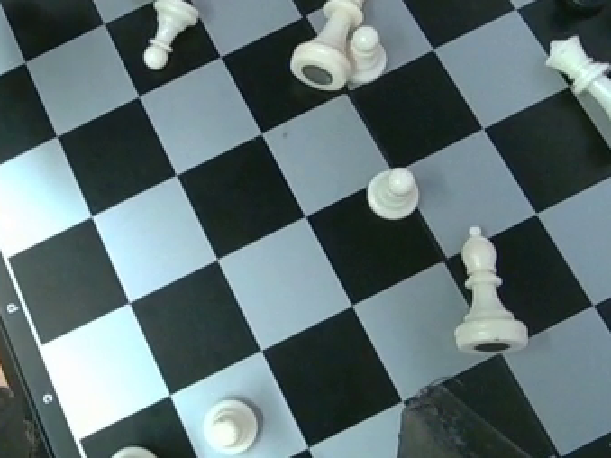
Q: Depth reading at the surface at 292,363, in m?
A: Approx. 0.22 m.
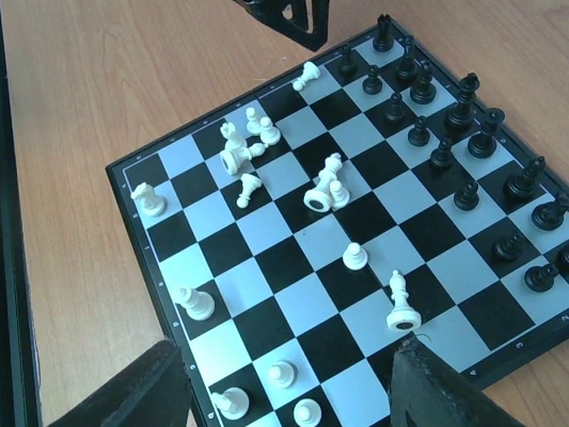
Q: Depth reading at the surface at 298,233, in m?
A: Approx. 0.29 m.
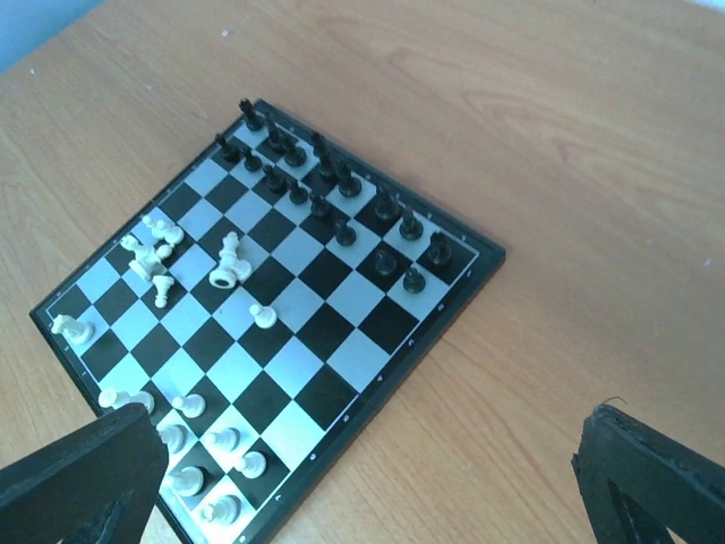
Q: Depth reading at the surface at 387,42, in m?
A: Approx. 0.45 m.
